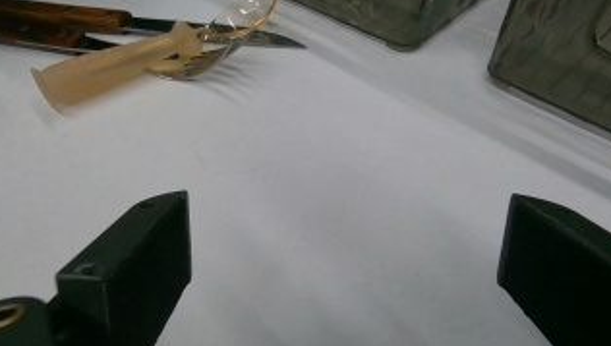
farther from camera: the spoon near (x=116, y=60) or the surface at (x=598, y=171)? The spoon near (x=116, y=60).
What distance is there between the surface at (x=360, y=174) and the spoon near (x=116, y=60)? 5.2 inches.
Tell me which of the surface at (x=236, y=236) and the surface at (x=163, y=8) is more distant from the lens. The surface at (x=163, y=8).
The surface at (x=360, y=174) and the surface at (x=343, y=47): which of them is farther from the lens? The surface at (x=343, y=47).
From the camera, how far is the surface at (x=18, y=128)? 7.8 inches.
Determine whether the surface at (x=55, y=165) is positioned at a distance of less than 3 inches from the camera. No.
